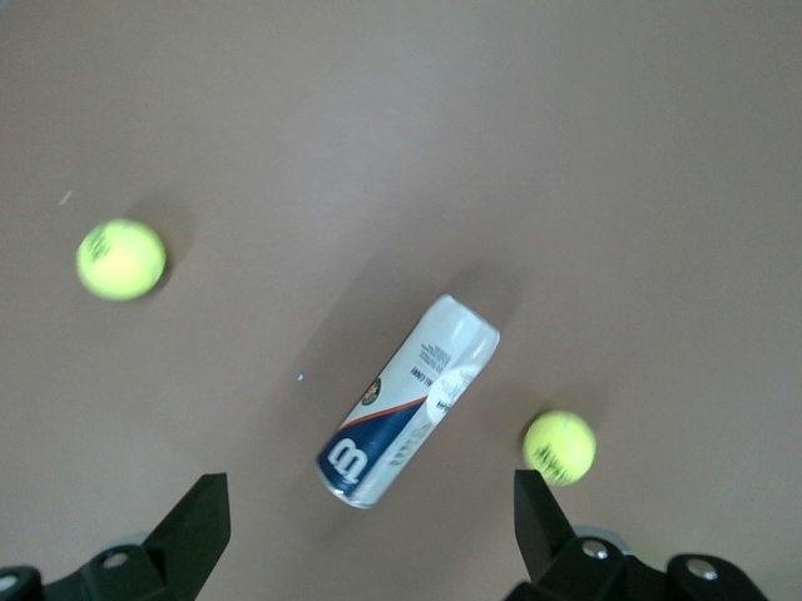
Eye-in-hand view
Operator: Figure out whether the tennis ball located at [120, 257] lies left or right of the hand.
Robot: Left
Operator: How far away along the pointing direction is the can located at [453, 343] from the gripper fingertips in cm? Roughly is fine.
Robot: 28 cm
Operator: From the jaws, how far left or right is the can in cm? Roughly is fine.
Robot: 6 cm to the right
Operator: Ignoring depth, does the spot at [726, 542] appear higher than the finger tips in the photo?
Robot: No
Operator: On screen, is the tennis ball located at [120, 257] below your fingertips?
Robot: No
